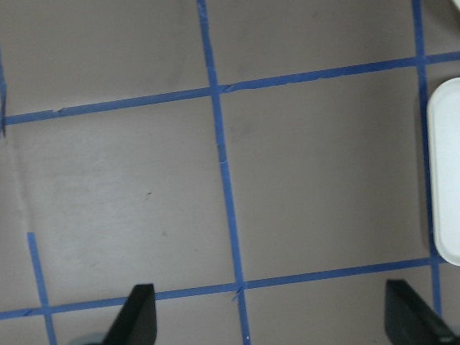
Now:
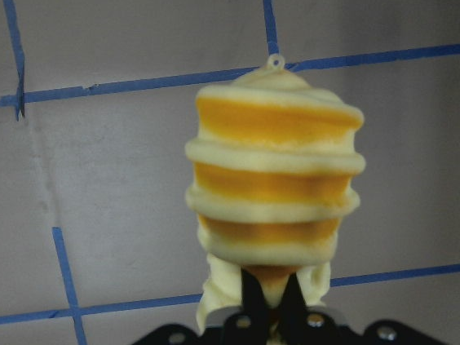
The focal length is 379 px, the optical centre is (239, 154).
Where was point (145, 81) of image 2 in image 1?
[104, 103]
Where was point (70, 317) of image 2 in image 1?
[42, 316]
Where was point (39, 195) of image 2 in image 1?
[16, 204]
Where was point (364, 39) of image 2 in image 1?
[289, 62]
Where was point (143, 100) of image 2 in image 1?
[103, 120]
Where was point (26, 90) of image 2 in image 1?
[7, 115]
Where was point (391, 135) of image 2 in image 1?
[320, 145]
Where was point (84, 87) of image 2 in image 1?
[54, 111]
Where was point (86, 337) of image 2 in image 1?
[56, 335]
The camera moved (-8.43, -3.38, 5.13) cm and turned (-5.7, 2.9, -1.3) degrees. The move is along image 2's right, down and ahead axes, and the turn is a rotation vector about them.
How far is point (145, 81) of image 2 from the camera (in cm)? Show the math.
In image 1: (104, 103)
Lens distortion: small
Without the rotation = (104, 103) rotated by (5.7, -2.9, 1.3) degrees = (81, 59)
Parallax in x = 81 − 145 = -64 px
Pixels from centre = 81 − 239 = -158 px
Depth = (focal length × move right − pixels from centre × move ahead) / parallax = (379 × (-8.43) − (-158) × 5.13) / (-64) = (-3194.97 − (-810.54)) / (-64) = -2384.43 / (-64) = 37.3 cm
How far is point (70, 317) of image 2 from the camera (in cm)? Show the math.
In image 1: (42, 316)
Lens distortion: small
Without the rotation = (42, 316) rotated by (5.7, -2.9, 1.3) degrees = (21, 272)
Parallax in x = 21 − 70 = -49 px
Pixels from centre = 21 − 239 = -218 px
Depth = (focal length × move right − pixels from centre × move ahead) / parallax = (379 × (-8.43) − (-218) × 5.13) / (-49) = (-3194.97 − (-1118.34)) / (-49) = -2076.63 / (-49) = 42.4 cm
